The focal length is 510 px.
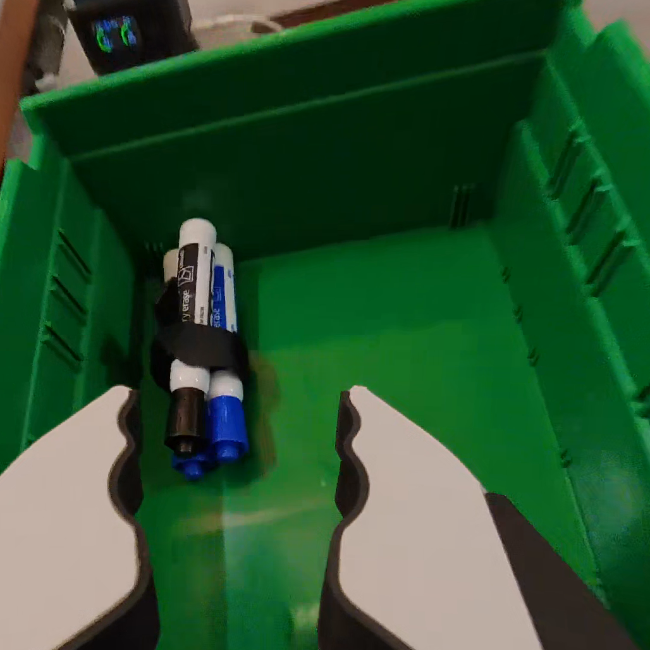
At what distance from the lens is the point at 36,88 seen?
410mm

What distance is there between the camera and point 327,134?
0.24 metres

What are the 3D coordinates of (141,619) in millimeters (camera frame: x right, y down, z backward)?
(-26, 42, -62)

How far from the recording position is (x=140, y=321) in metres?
0.26

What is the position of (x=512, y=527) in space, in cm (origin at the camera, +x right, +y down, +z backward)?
(3.0, 3.5, -8.5)

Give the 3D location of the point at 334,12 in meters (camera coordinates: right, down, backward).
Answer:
(-0.003, -0.213, -0.426)

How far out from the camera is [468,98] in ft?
0.80

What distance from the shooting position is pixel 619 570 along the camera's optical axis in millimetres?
179

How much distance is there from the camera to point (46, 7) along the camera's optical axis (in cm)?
205.0

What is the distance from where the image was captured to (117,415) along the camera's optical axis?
104 mm

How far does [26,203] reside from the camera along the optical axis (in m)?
0.19

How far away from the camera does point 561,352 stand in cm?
21.7
